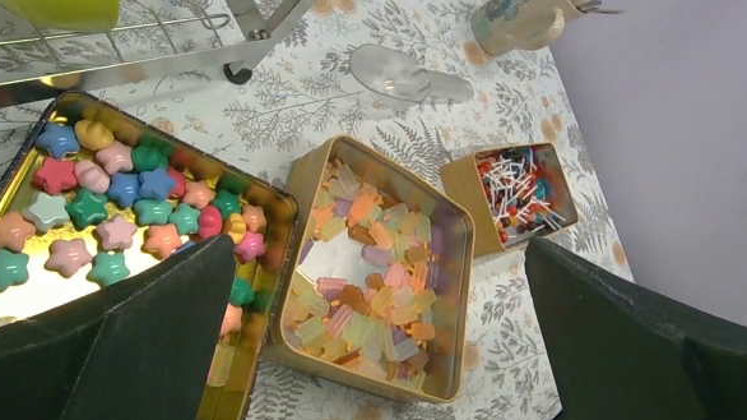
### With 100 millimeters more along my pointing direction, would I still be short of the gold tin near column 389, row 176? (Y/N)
Y

